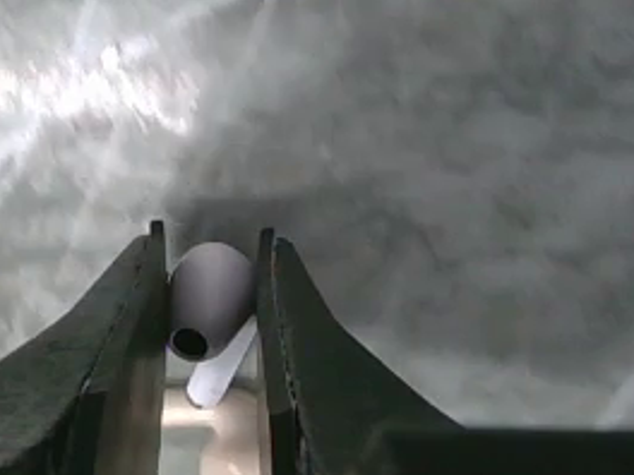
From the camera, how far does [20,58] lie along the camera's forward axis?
143mm

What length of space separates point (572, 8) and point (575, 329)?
0.053 m

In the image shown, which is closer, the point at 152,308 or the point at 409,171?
the point at 152,308

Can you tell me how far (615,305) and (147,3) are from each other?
0.287ft

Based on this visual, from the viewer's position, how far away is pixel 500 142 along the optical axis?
5.67 inches

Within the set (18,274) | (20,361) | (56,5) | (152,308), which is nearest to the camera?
(20,361)

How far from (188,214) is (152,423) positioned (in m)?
0.045

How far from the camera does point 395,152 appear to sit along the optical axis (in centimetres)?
14.6

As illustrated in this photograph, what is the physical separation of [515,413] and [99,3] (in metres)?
0.097

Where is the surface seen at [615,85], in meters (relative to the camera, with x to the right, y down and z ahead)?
(0.043, -0.022, 0.139)

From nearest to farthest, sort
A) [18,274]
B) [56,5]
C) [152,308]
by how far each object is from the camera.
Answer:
[152,308] → [56,5] → [18,274]

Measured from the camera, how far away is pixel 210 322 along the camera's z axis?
0.149m

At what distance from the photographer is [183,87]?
0.143 m

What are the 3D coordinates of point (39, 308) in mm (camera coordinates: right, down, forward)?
(-49, 12, 165)

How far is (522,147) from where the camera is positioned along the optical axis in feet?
0.473

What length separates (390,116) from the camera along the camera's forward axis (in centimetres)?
14.3

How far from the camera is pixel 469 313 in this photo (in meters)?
0.158

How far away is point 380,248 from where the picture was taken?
154mm

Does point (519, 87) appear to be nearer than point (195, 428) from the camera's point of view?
Yes

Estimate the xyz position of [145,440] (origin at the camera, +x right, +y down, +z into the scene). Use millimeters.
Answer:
(-20, 23, 108)

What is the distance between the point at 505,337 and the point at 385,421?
0.083m

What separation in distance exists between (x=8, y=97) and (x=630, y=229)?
9.9 cm
